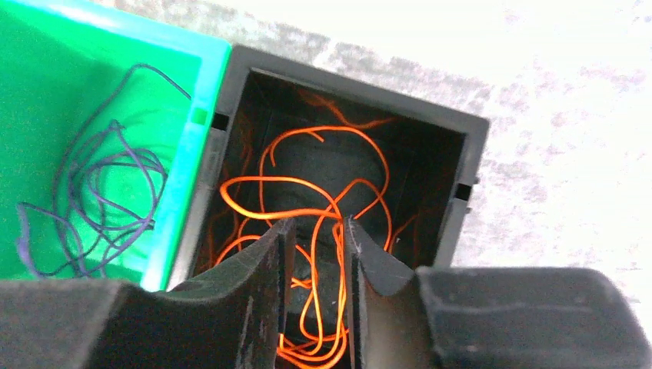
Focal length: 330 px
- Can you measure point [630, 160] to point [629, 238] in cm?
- About 5.6cm.
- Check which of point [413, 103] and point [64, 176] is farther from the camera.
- Point [64, 176].
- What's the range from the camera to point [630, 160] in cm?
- About 23.7cm.
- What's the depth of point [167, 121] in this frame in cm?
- About 21.7cm.
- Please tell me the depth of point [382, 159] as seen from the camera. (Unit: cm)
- About 22.1cm.
